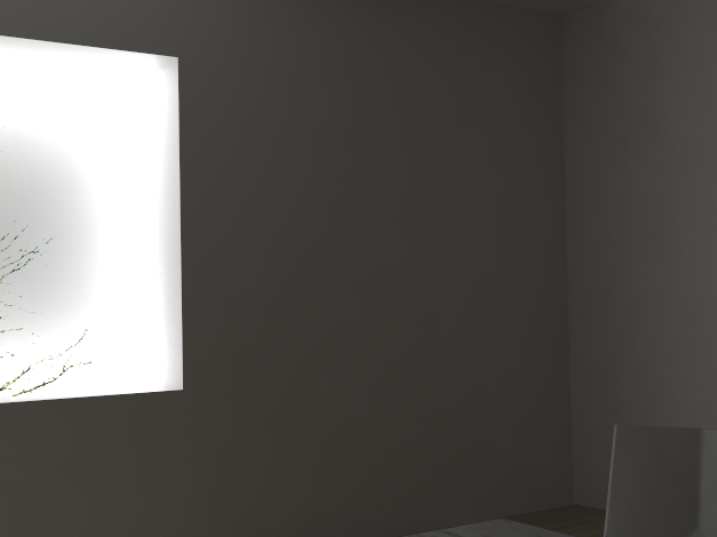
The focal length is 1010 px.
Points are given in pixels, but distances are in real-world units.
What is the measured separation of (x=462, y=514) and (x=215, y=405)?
132cm

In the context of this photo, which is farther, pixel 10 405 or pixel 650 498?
pixel 10 405

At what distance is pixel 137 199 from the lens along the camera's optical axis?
4183 millimetres

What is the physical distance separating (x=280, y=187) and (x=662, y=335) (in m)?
1.80

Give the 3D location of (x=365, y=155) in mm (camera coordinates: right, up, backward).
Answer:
(29, 479, -4309)

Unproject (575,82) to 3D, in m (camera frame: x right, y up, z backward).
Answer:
(1.05, 0.90, -4.88)

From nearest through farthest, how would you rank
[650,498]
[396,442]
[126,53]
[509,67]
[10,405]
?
[650,498], [10,405], [126,53], [396,442], [509,67]

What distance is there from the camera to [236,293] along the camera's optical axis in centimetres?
396

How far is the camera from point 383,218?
435 cm

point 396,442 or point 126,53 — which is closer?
point 126,53

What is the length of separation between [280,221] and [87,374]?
98 centimetres

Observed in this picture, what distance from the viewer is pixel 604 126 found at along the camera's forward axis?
4722mm

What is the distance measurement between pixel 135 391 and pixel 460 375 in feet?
4.88

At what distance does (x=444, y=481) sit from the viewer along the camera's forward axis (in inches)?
176

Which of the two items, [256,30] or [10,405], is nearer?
[10,405]

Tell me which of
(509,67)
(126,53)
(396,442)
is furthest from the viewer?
(509,67)

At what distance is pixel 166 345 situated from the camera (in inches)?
156

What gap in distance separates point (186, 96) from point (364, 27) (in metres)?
0.90

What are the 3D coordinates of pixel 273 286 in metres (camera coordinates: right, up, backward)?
(-0.34, -0.07, -4.05)

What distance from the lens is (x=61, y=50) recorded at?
3.73 m

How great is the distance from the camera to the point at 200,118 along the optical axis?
3903 millimetres

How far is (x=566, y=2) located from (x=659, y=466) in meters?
3.13

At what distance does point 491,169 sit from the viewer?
4688mm
